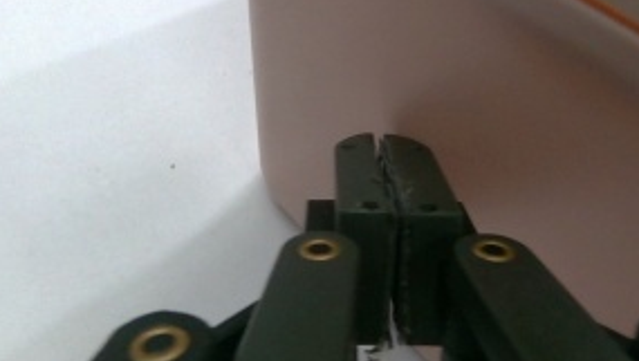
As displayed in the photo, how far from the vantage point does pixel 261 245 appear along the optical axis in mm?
178

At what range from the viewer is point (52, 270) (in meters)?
0.168

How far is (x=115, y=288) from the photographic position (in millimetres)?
165

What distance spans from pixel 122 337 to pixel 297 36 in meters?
0.087

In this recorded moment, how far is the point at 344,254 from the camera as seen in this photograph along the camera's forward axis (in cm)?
7.5

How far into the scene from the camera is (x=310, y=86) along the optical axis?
0.133 metres

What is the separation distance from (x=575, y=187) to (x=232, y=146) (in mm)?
148

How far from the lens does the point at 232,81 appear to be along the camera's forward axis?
0.753 feet

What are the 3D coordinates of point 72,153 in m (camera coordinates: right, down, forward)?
(-0.098, -0.011, 0.198)

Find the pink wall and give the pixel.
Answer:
(570, 84)

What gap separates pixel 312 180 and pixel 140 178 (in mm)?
73

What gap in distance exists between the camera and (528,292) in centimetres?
6.4

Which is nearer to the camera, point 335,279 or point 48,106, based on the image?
point 335,279

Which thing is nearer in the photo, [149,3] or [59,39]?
[59,39]

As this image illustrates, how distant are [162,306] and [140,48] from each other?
13.5 cm

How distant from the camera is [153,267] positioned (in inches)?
6.69

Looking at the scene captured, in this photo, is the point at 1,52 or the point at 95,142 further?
the point at 1,52

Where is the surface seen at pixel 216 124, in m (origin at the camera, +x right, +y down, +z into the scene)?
(-0.044, -0.024, 0.212)
